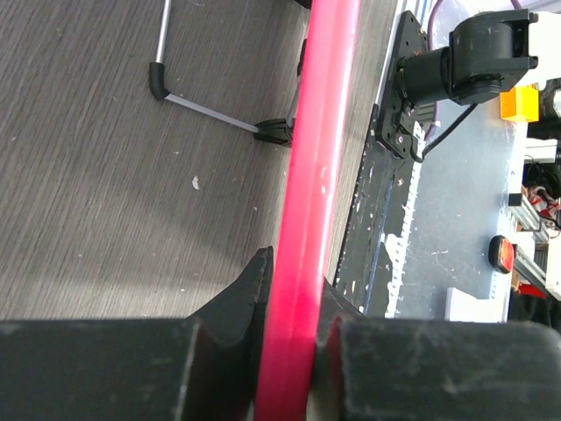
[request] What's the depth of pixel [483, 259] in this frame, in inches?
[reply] About 27.8 inches
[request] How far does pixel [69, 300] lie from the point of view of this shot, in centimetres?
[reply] About 23.5 centimetres
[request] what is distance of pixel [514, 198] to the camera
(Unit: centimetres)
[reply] About 80.5 centimetres
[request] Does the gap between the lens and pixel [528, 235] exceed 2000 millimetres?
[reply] No
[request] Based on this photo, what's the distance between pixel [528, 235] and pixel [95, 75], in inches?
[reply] About 38.0 inches
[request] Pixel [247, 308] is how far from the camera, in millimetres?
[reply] About 88 millimetres
